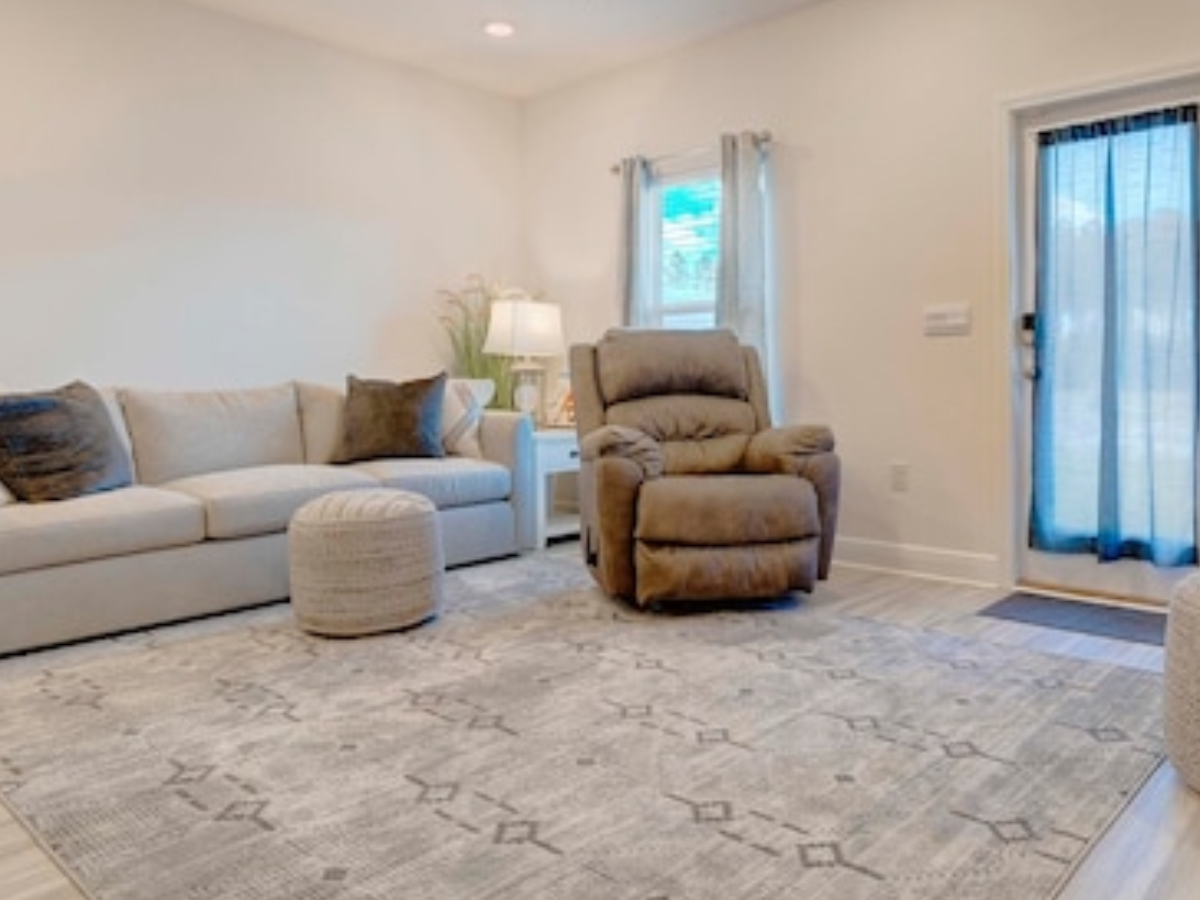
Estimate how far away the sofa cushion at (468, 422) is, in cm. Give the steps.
Edges: (468, 378), (468, 456)
Actual size ≈ 39.0 cm
Apparent size = 456 - 378 = 78 px
Focal length ≈ 870 px
Depth = focal length × actual size / apparent size = 870 × 39.0 / 78 = 435.0 cm
